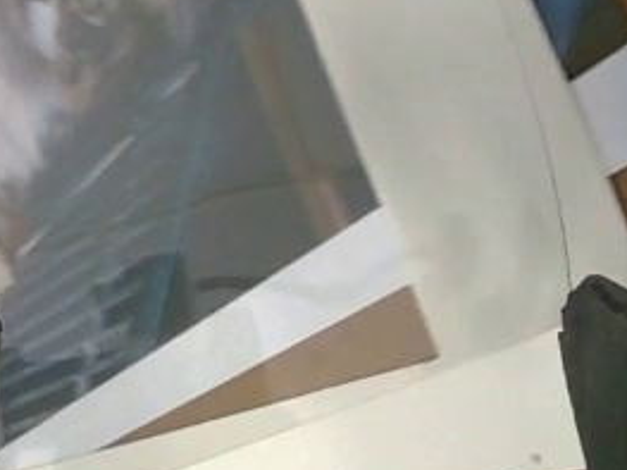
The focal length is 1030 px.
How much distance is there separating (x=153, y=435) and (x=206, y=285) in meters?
0.057

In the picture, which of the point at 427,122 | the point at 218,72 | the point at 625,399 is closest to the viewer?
the point at 625,399

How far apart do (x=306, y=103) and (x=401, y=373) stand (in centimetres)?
5.8

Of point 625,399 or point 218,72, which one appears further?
point 218,72

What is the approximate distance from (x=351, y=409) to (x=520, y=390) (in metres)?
0.047

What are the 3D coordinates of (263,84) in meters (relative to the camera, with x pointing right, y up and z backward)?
(-0.011, 0.033, -0.221)

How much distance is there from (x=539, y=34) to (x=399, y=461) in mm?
96

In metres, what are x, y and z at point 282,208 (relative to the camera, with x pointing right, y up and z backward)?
(-0.007, 0.006, -0.226)

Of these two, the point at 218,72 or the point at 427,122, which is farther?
the point at 218,72

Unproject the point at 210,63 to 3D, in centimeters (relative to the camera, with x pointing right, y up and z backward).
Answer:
(-2.4, 3.9, -23.3)

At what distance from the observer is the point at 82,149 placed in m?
0.281

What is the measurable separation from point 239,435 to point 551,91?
0.416 feet

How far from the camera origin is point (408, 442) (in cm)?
21.5

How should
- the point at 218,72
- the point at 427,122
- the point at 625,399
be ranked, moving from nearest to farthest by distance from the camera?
the point at 625,399, the point at 427,122, the point at 218,72

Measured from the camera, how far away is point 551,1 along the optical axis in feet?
0.548

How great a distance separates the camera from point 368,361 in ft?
0.716

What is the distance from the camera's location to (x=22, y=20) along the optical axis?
288mm

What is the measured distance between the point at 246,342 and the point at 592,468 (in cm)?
11.9

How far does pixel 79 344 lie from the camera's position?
30.5 centimetres

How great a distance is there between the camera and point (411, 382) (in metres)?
0.211

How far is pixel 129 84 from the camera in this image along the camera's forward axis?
258 millimetres

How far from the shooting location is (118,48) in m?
0.257
